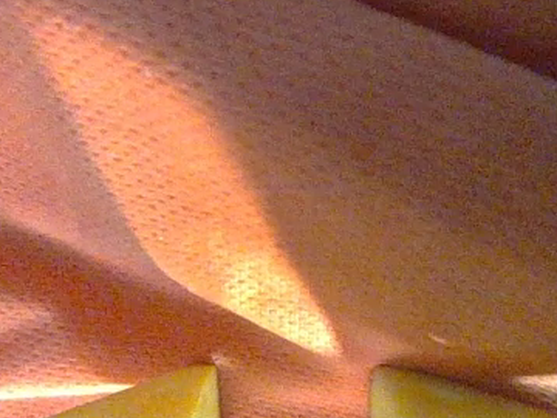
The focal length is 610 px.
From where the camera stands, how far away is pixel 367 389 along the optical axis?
9.5 cm

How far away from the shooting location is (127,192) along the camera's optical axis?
82 mm

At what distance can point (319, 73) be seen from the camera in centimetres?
6.8

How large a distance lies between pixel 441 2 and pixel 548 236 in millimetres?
29

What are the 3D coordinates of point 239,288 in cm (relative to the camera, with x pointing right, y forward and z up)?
(-0.6, 8.8, -1.1)

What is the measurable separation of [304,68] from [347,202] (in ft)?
0.055

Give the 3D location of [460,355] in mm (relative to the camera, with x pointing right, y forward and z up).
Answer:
(25, 84, -20)

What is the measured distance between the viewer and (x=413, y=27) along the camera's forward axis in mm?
66

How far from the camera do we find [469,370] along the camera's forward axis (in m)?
0.086

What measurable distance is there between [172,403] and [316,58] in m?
0.047

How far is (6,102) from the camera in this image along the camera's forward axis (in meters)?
0.084

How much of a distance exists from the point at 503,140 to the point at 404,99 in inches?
0.48

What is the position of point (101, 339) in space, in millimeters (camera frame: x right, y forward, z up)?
(-29, 102, -21)

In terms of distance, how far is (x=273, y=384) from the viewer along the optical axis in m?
0.100

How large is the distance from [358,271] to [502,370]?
26 millimetres

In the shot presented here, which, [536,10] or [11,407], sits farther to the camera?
[11,407]

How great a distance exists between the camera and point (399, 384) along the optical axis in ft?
0.274

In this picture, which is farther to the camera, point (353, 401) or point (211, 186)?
point (353, 401)

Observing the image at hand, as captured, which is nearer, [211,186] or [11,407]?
[211,186]

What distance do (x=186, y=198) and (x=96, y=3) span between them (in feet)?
0.087

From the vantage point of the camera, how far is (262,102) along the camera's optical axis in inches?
2.76
